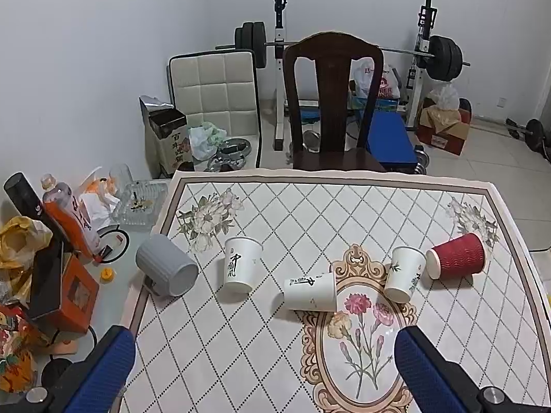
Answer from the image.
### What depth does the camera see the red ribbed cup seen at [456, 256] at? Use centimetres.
approximately 53.3cm

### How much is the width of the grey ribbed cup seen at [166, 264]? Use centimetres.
approximately 12.7cm

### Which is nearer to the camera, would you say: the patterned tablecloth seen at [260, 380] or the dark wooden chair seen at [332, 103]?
the patterned tablecloth

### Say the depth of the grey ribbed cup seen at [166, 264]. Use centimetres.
approximately 55.6cm

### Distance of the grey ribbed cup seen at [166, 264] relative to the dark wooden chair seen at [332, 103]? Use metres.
approximately 1.045m

